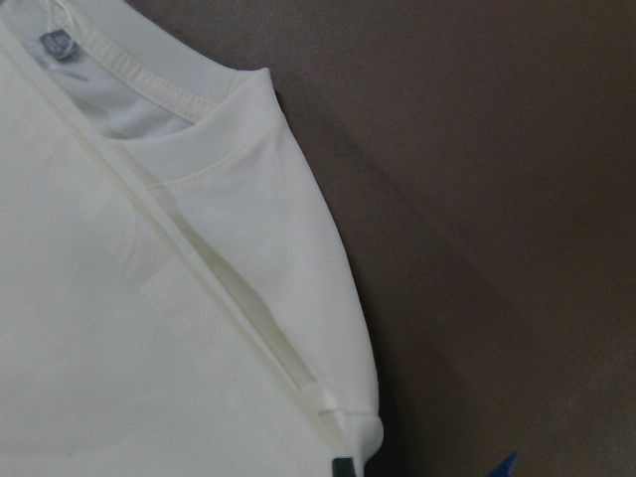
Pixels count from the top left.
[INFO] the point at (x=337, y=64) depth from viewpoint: 196 millimetres.
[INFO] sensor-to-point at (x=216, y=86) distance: 200 millimetres.
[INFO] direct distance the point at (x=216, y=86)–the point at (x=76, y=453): 166 millimetres.
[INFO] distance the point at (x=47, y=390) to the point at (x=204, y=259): 88 millimetres.
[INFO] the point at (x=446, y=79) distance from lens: 191 millimetres.
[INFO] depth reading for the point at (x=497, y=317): 180 millimetres.
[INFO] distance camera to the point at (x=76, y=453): 192 millimetres.
